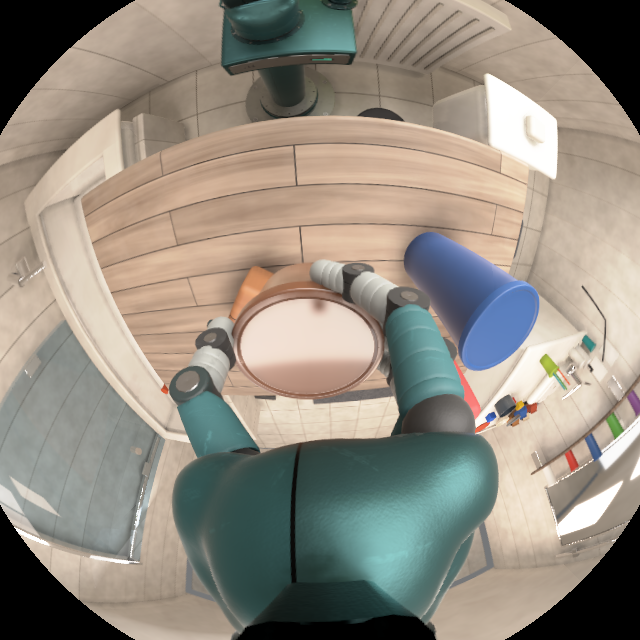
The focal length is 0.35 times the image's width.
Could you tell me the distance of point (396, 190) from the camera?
10.69 inches

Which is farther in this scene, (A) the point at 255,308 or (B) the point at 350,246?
(B) the point at 350,246

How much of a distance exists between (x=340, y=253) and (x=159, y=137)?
1.168 meters

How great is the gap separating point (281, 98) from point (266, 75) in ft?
0.846

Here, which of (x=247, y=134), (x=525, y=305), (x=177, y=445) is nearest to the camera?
(x=525, y=305)

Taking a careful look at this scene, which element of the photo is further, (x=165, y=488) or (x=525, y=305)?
(x=165, y=488)

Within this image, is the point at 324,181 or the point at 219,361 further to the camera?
the point at 324,181

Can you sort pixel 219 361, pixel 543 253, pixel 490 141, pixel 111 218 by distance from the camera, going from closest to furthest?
pixel 219 361 → pixel 111 218 → pixel 490 141 → pixel 543 253

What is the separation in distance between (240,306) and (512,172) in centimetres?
51.7

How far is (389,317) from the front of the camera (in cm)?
7.8

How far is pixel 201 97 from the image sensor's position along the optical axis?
2.249ft

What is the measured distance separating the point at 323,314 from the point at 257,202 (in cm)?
23.8

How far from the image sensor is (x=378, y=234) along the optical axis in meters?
0.313

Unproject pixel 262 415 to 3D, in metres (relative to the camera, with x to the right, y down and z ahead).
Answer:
(-0.700, 1.163, 2.483)

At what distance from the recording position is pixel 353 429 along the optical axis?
2.809 meters

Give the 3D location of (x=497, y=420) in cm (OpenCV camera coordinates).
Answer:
(141.0, 79.8, 124.6)

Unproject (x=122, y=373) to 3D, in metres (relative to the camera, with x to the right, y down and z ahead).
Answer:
(-1.735, 0.470, 1.374)

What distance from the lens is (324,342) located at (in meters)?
0.140

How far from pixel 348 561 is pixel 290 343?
0.126 meters

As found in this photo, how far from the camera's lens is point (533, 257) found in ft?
4.433

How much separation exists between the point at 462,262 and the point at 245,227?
29.3 cm

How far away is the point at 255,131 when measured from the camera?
0.699ft

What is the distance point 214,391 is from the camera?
96mm
